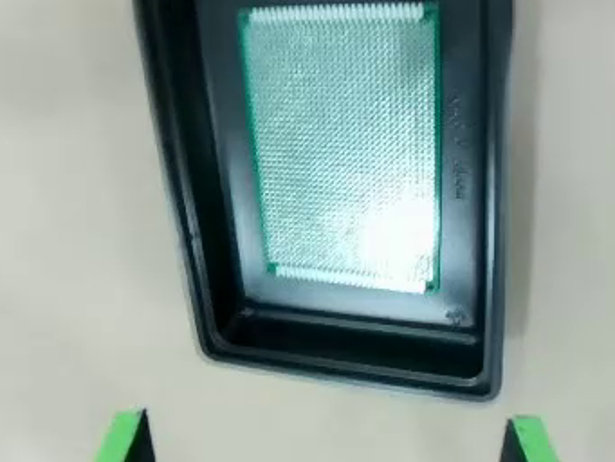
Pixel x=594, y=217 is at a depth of 23.4 cm.
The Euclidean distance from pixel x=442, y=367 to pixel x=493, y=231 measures 7.2 cm.
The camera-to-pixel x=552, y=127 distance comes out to 22.7 cm.
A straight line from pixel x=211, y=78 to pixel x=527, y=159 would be 13.3 cm long.
